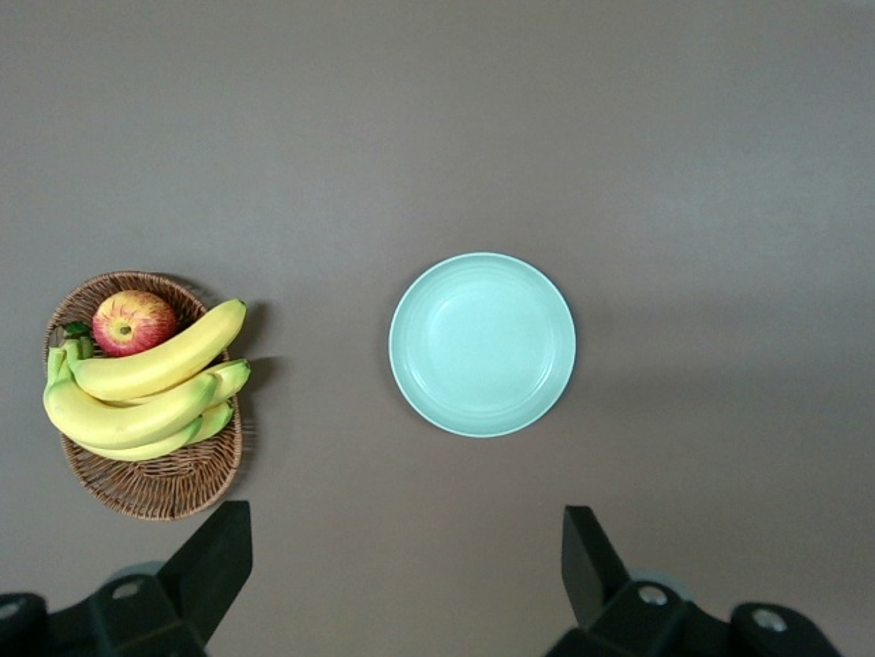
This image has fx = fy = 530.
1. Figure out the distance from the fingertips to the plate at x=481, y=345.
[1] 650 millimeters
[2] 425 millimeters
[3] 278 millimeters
2
